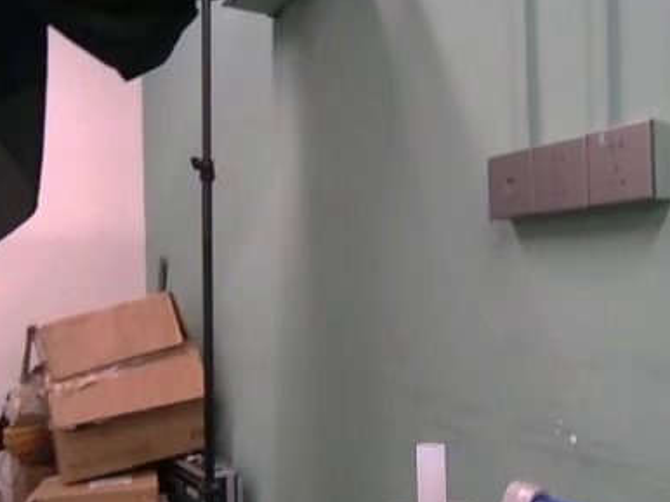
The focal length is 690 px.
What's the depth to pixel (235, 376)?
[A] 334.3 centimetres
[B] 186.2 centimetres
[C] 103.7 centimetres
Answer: [B] 186.2 centimetres
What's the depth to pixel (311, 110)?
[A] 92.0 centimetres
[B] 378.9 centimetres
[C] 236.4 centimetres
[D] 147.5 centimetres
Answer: [D] 147.5 centimetres
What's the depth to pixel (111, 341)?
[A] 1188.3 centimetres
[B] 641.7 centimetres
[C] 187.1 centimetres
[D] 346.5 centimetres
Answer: [C] 187.1 centimetres
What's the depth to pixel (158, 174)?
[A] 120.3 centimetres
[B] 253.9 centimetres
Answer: [B] 253.9 centimetres
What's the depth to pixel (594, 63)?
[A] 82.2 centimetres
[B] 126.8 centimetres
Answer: [A] 82.2 centimetres
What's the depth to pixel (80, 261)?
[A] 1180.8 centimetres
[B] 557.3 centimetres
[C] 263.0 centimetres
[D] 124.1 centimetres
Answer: [C] 263.0 centimetres
